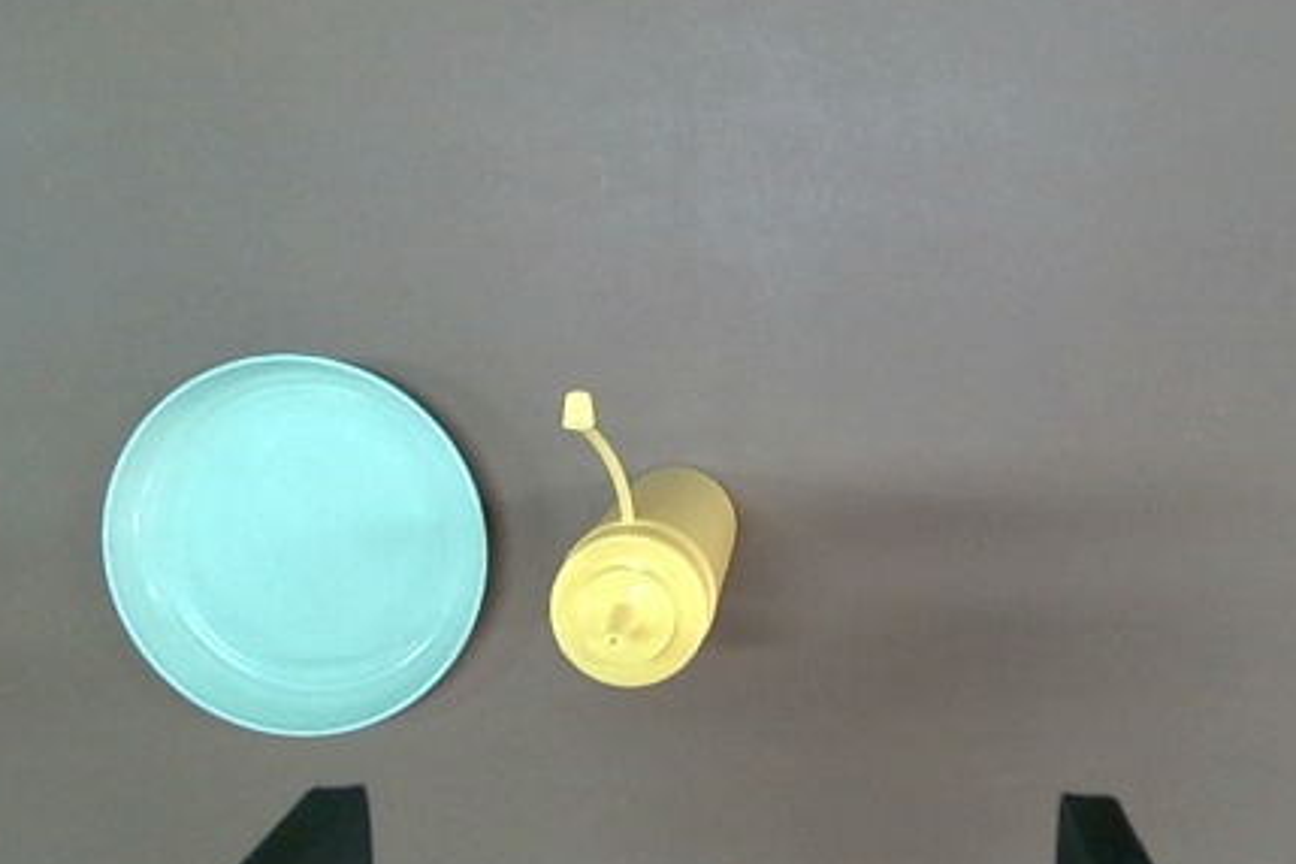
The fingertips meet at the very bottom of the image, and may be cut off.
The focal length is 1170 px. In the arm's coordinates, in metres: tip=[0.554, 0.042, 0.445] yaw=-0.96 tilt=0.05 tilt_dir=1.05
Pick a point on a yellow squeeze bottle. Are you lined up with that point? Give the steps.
Yellow squeeze bottle: at (635, 590)
Going straight down, the gripper lands at: (792, 453)
Offset right in the picture ≈ -0.054 m
Offset up in the picture ≈ -0.030 m
Picture right, in the arm's axes = (cos(yaw), sin(yaw)) = (cos(-0.96), sin(-0.96)) = (0.574, -0.819)
Picture up, in the arm's axes = (-sin(yaw), cos(yaw)) = (0.819, 0.574)
Move = offset right × picture right + offset up × picture up = -0.054 × (0.574, -0.819) + (-0.030) × (0.819, 0.574) = (-0.056, 0.027) m
Goal = tip + move = (0.554, 0.042) + (-0.056, 0.027) = (0.498, 0.069) m
Length of the move = √((-0.056)² + 0.027²) = 0.062 m
Lined up (within 0.02 m)? 0.062 ≥ 0.02, so no
